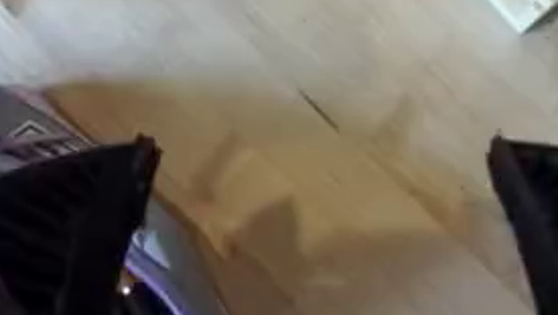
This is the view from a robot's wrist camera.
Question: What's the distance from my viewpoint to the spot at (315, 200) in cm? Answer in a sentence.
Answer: The distance between the camera and the spot at (315, 200) comes out to 45.2 cm.

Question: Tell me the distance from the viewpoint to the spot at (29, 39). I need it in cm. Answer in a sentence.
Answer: Along the camera's viewing axis, the spot at (29, 39) is 46.9 cm out.

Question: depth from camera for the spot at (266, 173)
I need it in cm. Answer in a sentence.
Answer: The scene depth at the spot at (266, 173) is 45.5 cm.

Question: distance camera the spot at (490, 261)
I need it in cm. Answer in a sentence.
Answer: The spot at (490, 261) sits 44.4 cm from the camera.

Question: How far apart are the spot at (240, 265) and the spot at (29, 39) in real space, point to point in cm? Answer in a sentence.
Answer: The spot at (29, 39) lies at a distance from the spot at (240, 265) of about 19.3 cm.

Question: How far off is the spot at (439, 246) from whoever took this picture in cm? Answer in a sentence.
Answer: The range from the camera to the spot at (439, 246) is 44.6 cm.

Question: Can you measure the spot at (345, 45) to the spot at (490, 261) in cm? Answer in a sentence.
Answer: The estimated distance from the spot at (490, 261) to the spot at (345, 45) is 15.7 cm.

